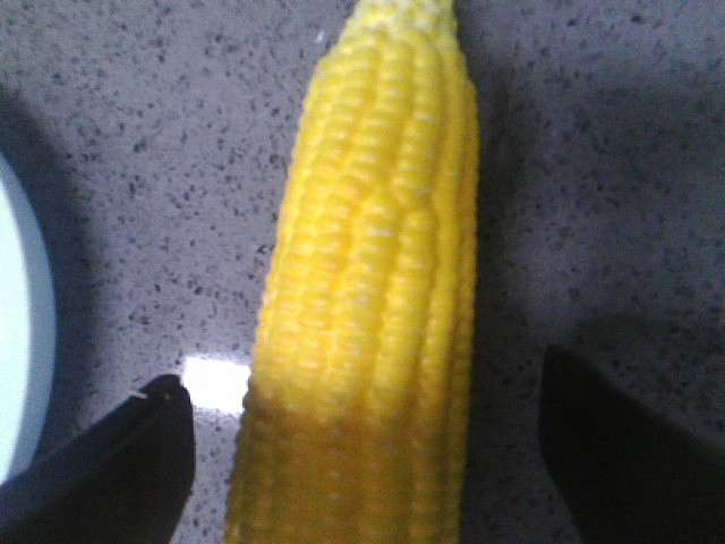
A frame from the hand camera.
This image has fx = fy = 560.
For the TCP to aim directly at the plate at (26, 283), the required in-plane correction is 93 millimeters to the left and 11 millimeters up.
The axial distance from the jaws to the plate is 41 millimeters.
